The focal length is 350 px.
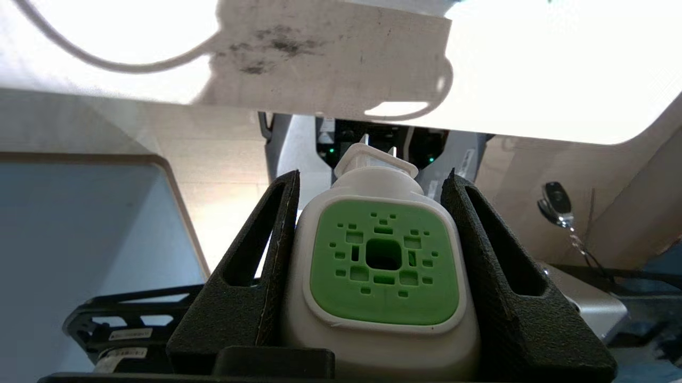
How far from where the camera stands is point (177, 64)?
0.651 feet

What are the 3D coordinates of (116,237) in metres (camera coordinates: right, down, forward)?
(-0.686, 0.125, 1.044)

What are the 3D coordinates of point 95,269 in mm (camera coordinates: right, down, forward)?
(-705, 209, 977)

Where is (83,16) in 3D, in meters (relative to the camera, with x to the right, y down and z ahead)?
(-0.136, -0.094, 0.179)

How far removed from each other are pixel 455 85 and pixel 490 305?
164 mm

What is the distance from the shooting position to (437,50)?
0.198 meters

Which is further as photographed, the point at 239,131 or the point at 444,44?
the point at 239,131

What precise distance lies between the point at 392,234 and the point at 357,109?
0.476 feet

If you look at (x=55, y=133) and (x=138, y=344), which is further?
(x=55, y=133)

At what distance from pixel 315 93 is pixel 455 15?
9.0cm

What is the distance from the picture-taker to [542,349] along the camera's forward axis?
7.2 centimetres

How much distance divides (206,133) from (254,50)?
1.023 metres

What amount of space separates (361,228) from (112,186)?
1289 millimetres

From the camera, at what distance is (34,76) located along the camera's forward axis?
201 mm

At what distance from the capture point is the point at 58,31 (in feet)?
0.602

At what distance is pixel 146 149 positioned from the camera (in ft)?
3.823

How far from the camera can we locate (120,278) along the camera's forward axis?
101.5 cm

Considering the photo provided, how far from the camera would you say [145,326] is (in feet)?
1.172

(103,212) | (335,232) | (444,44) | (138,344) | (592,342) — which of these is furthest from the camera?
(103,212)

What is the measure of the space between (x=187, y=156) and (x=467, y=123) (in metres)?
1.142

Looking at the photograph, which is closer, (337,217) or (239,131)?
(337,217)

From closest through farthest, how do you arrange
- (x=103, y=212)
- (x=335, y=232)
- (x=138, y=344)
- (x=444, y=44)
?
(x=335, y=232) < (x=444, y=44) < (x=138, y=344) < (x=103, y=212)

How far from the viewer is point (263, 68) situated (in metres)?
0.202
